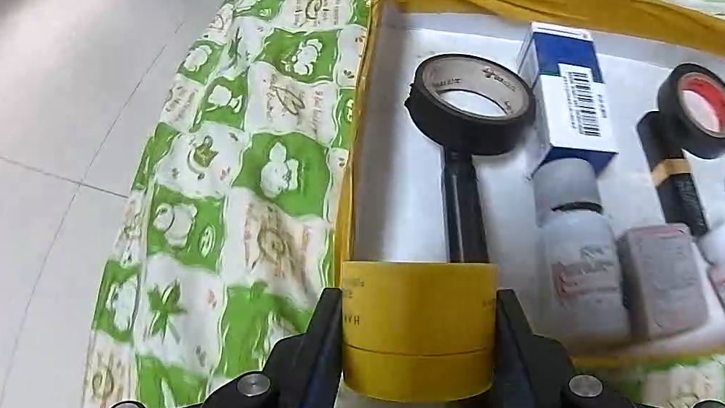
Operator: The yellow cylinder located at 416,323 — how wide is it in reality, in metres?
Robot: Around 0.036m, I'd say.
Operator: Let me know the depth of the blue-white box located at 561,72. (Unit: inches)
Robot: Close to 7.8in.
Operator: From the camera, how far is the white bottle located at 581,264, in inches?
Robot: That's 6.3in.
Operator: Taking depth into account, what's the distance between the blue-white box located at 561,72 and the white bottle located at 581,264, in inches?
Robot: Around 3.7in, point to point.
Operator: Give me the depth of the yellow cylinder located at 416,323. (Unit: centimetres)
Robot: 9.3cm, roughly.
